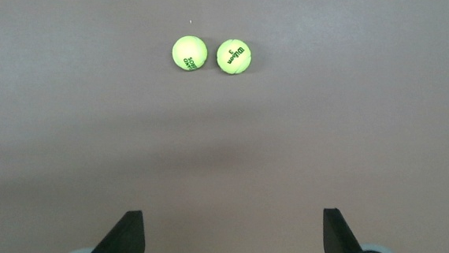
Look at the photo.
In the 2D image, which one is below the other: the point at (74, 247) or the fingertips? the point at (74, 247)
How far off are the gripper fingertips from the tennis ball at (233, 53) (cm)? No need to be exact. 45 cm
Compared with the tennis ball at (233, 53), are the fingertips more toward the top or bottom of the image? bottom
